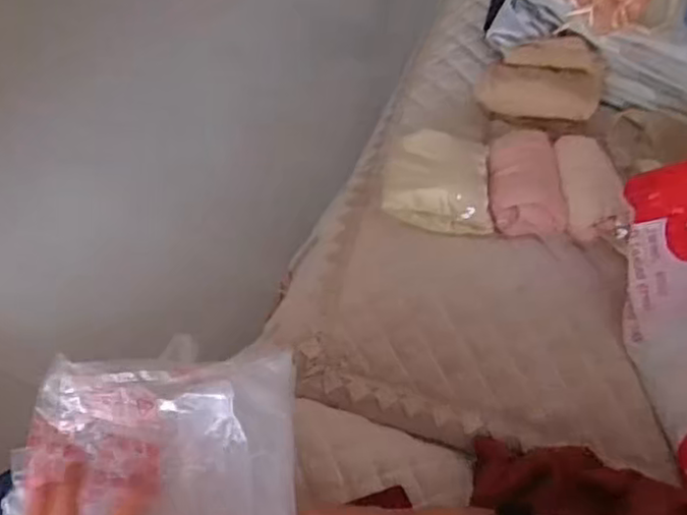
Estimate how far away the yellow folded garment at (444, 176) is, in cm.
68.3
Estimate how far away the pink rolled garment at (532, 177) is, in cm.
67.9
